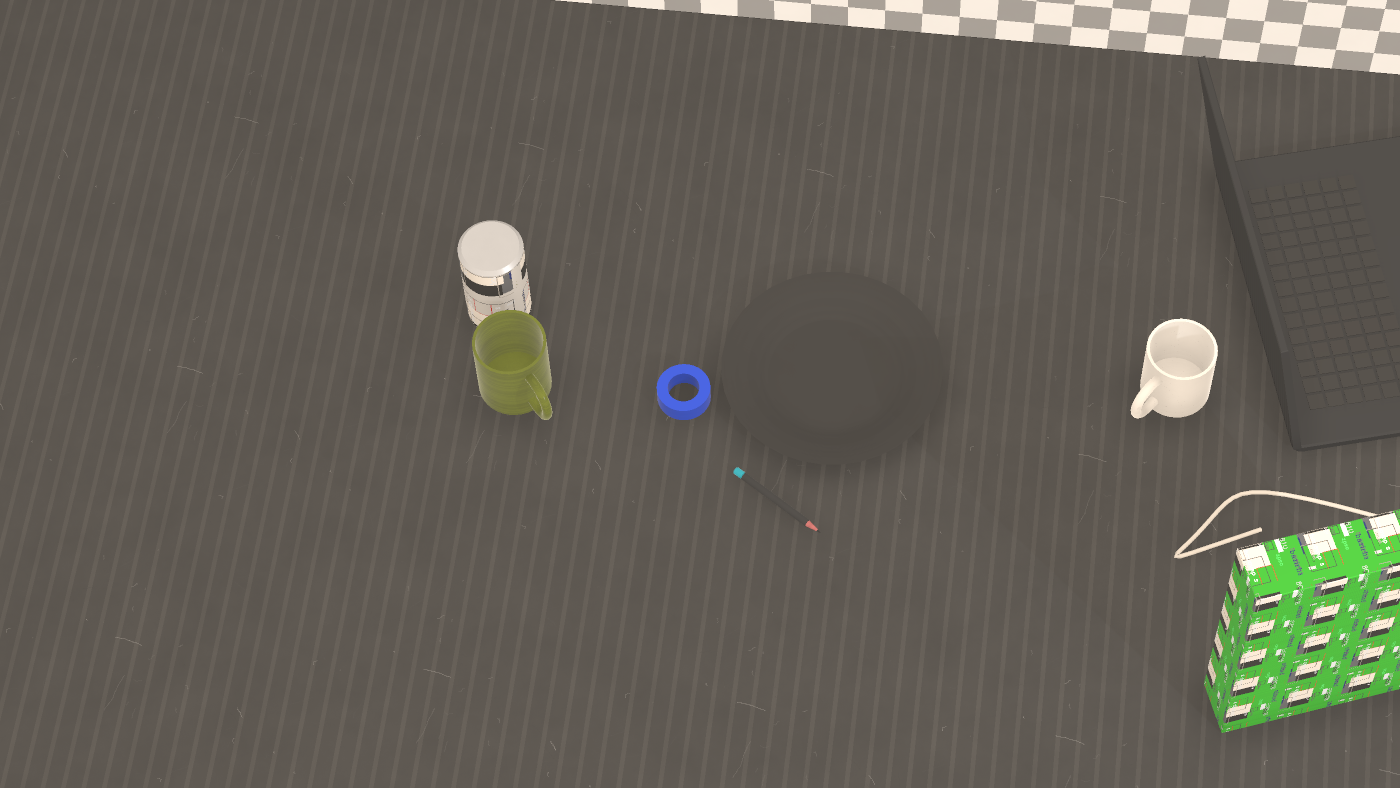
Input: What's the distance from my viewpoint to the can near [493, 270], in metres?
Output: Around 3.40 m
Input: Distance from the can near [493, 270] to the mug near [513, 363], in metres?
Output: Around 0.12 m
Input: Can you tell if the mug near [513, 363] is more than 2 m away from the camera? Answer yes or no.
Output: Yes
Input: How far is point [1315, 667] away from point [765, 437], in metres?
Output: Around 0.60 m
Input: What depth does the camera see point [578, 393] at, in metres?
Output: Around 3.47 m
Input: How far is point [765, 302] away from point [71, 298], in metres?
Output: Around 0.72 m
Input: Range to point [973, 463], in metres?
Output: Around 3.42 m
Input: How far is point [578, 393] away from point [635, 113], in metres?
Output: Around 0.34 m
